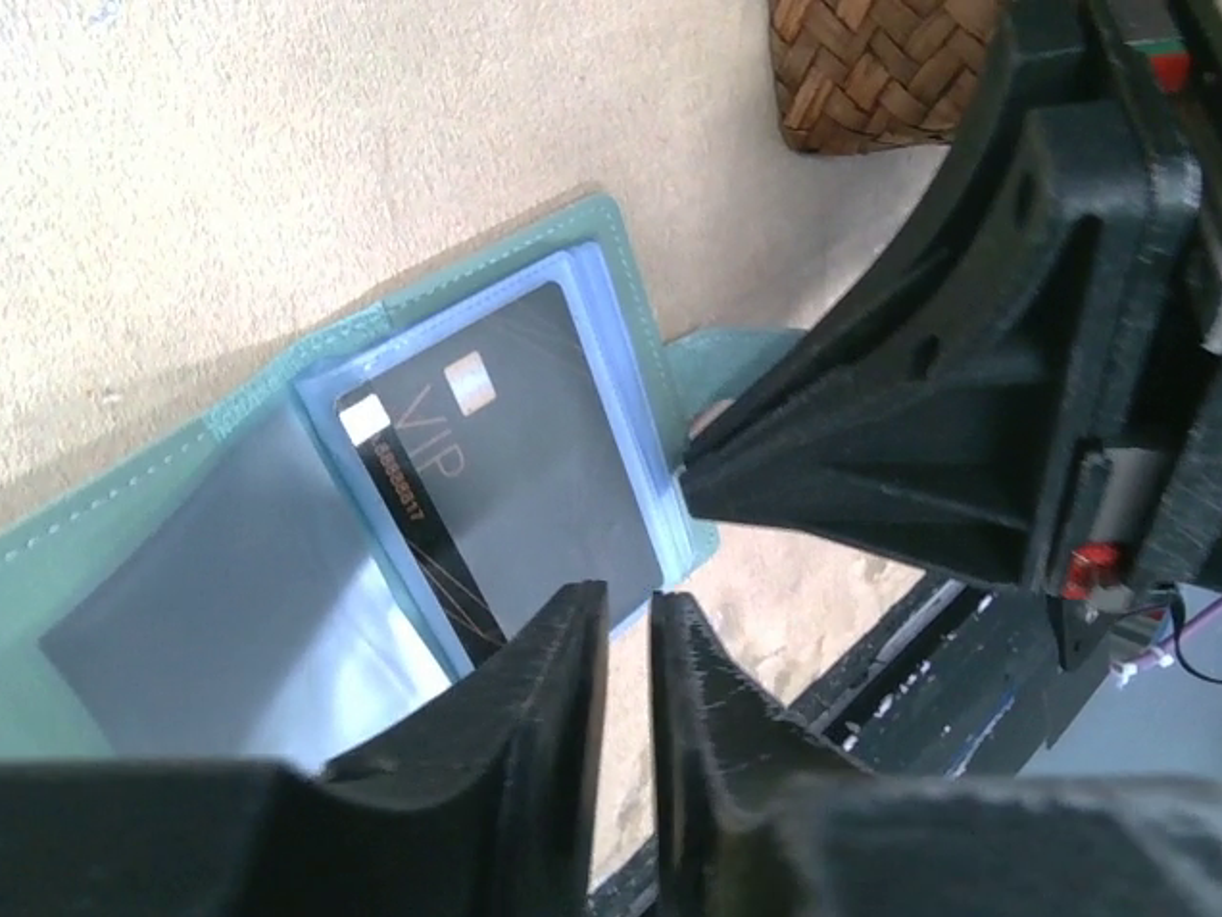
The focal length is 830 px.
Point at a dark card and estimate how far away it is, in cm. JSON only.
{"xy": [475, 423], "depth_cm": 17.5}
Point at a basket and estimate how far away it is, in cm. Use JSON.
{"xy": [877, 58], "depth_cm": 19.0}
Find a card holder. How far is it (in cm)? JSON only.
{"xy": [219, 537], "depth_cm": 15.3}
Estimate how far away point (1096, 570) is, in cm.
16.0
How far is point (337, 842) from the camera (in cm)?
3.6
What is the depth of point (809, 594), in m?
0.277
